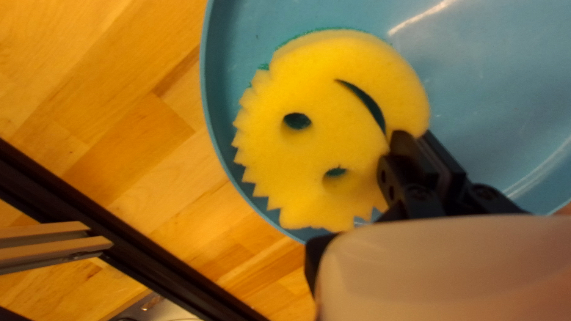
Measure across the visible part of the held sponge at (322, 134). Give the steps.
True size ≈ 10.4 cm
Opposite edges: (279, 222), (372, 35)
Size in the image = √((372 - 279)² + (222 - 35)²) = 209 px
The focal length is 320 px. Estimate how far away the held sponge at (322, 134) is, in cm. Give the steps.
Distance from the camera = focal length · true size / size in the image = 320 · 10.4 / 209 = 15.9 cm
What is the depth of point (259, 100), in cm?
14.5
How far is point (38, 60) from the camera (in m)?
0.170
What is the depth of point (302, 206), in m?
0.169
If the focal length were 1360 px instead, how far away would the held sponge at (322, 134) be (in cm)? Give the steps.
Distance from the camera = focal length · true size / size in the image = 1360 · 10.4 / 209 = 67.7 cm
